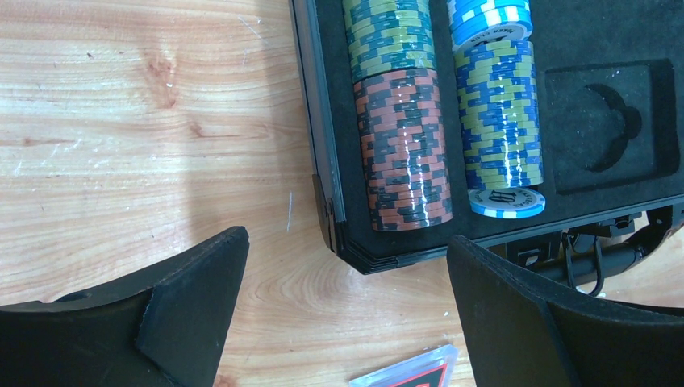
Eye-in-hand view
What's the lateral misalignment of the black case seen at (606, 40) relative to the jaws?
5.5 in to the right
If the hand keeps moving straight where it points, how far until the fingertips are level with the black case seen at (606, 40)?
approx. 4.2 in
